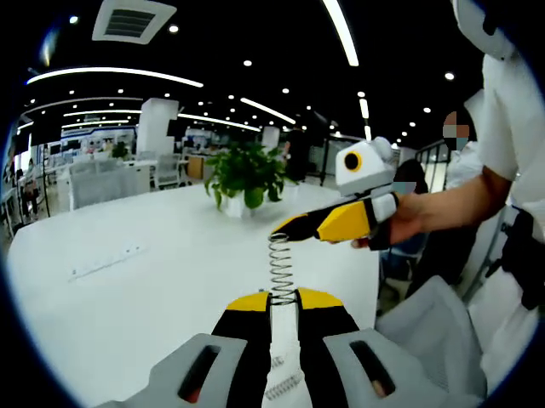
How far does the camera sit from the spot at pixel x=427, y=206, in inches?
roughly 7.6 inches
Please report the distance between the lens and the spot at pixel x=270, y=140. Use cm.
roughly 547.8 centimetres
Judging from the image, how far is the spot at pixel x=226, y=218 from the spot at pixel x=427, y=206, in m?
roughly 0.679 metres
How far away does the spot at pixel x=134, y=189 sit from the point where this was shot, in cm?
roughly 81.0 centimetres
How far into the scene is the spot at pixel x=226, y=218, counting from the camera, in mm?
roughly 717 millimetres
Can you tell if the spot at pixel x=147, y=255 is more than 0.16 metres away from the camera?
yes
